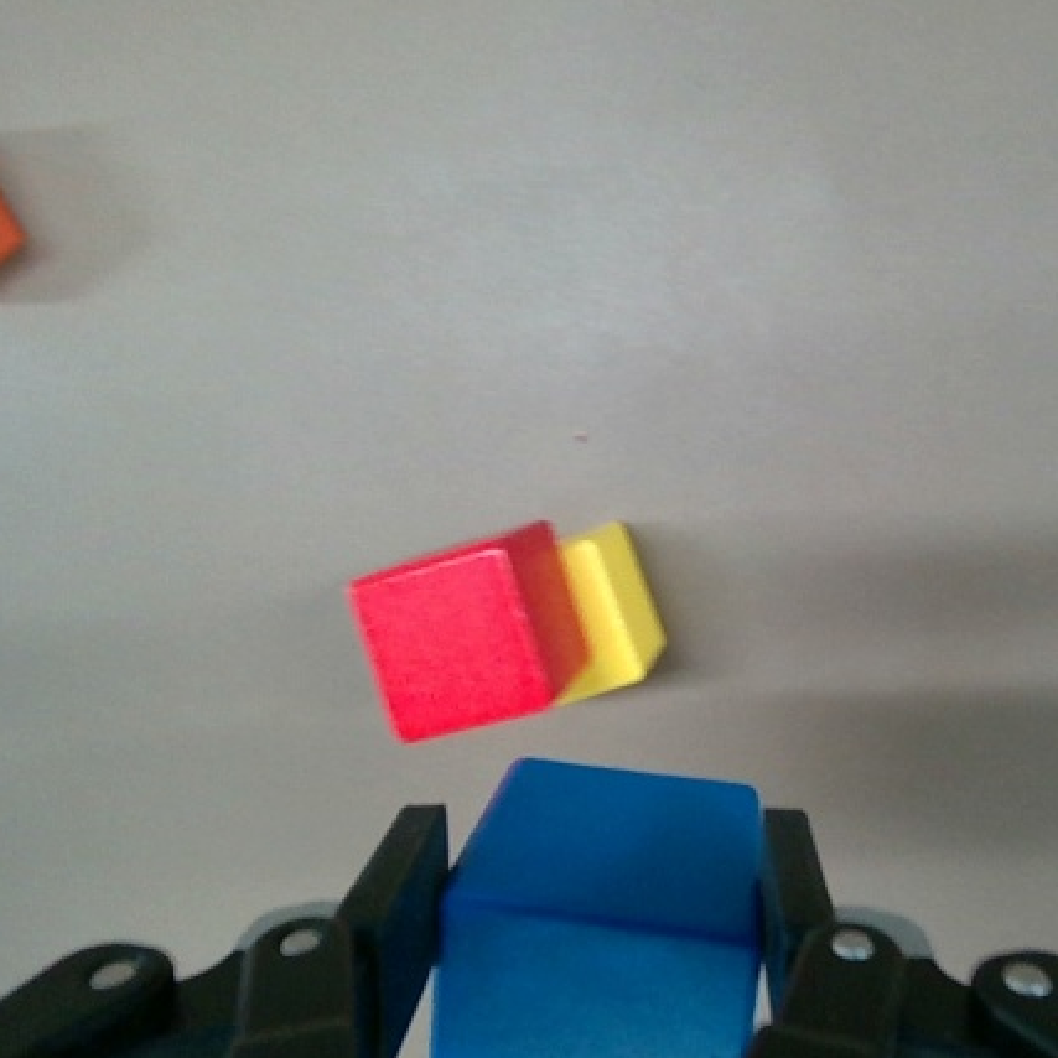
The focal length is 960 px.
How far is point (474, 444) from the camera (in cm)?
36.2
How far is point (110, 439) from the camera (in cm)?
38.6
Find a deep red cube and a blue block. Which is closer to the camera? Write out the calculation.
Deep red cube: at (472, 633), depth ~ 26.6 cm
Blue block: at (598, 970), depth ~ 14.7 cm
Compare the depths: 14.7 < 26.6
Closer to the camera: blue block
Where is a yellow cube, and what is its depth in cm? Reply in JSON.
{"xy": [620, 620], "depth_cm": 31.3}
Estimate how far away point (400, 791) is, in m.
0.385
